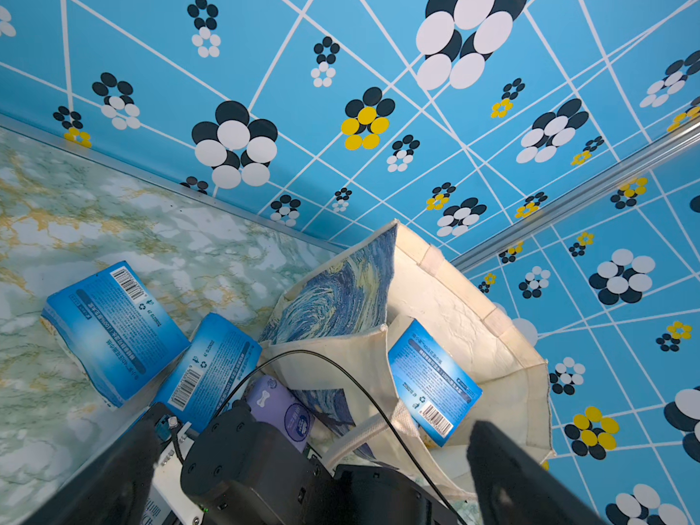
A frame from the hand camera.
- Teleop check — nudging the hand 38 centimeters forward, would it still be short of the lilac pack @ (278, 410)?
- No
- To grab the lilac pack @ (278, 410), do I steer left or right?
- The lilac pack @ (278, 410)? left.
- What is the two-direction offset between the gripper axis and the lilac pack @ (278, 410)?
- It's 3.8 centimeters to the left and 29.8 centimeters down.
